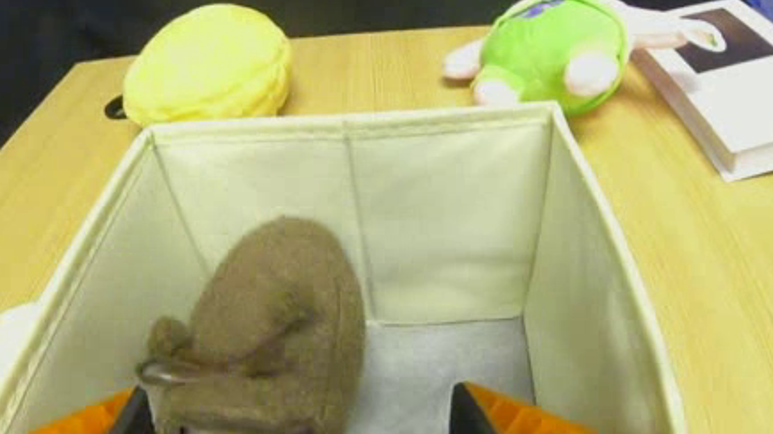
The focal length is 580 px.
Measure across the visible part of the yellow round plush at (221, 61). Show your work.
True span: about 16.3 cm
Edges: (127, 70), (292, 55)
Span in the image = sqrt((292 - 127)^2 + (70 - 55)^2) = 166 px
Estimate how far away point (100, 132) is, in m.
0.68
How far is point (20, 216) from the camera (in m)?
0.55
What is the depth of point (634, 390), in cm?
14.4
